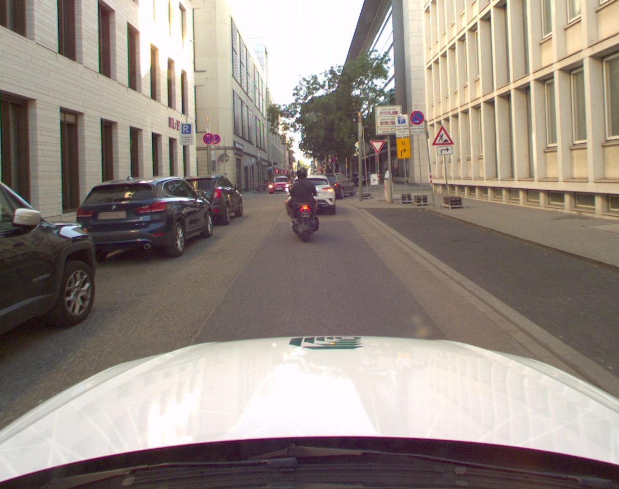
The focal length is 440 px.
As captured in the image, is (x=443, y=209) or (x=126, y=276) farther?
(x=443, y=209)

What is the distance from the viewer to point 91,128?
13.7m

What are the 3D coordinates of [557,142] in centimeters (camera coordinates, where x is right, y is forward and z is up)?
(681, 1159, 277)

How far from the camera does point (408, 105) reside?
43.0 m

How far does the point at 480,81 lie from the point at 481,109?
1111 mm

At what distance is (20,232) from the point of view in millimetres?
3990

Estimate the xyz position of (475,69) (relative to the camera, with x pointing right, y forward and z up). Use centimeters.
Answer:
(696, 1724, 717)

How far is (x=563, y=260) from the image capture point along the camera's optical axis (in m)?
6.91

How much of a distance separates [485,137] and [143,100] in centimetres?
1412

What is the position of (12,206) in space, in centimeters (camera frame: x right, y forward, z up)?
(-267, 400, 35)

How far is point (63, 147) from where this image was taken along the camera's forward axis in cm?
1279

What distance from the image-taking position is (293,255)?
27.8 feet

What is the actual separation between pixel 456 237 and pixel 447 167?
13.0 metres

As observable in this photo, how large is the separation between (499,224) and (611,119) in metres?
3.60

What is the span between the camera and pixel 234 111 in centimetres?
4024

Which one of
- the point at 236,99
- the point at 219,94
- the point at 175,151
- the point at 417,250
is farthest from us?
the point at 236,99

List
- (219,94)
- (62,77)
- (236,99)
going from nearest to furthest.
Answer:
(62,77), (219,94), (236,99)

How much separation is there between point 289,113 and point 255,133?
15.7 meters

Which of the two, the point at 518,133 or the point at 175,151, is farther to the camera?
the point at 175,151

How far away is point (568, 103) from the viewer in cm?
1124

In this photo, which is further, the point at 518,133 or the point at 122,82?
the point at 122,82

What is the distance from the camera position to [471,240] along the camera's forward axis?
30.2 feet

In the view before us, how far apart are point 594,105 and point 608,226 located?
318 cm
